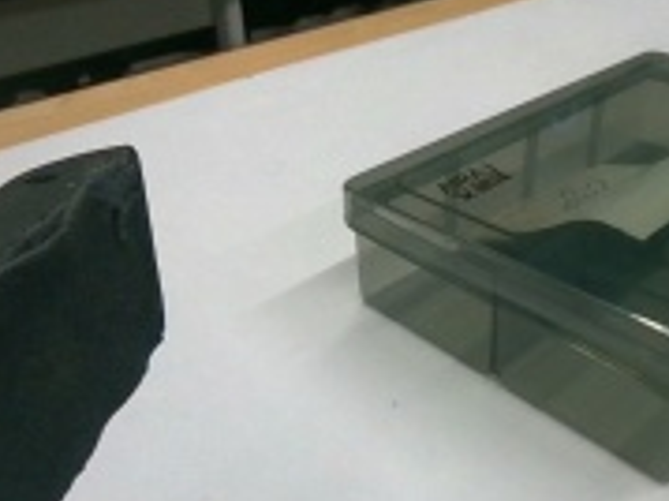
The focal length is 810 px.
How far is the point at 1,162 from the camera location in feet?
1.349

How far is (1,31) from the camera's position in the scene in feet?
5.702

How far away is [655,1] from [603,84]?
328 mm

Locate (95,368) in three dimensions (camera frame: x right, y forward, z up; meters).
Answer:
(-0.022, 0.083, -0.011)

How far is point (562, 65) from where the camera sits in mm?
496

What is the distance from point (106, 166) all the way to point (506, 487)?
0.163 meters

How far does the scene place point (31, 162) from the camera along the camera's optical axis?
0.410 m

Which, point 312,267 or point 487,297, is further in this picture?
point 312,267

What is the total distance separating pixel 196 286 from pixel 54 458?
0.234 meters

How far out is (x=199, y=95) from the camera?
0.469m

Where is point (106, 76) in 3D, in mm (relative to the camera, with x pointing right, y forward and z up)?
(-497, 1917, 391)

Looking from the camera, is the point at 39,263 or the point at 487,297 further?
the point at 487,297

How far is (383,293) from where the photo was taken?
28.0 centimetres

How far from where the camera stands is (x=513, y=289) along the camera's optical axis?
22.4 centimetres

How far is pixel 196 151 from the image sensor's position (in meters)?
0.409
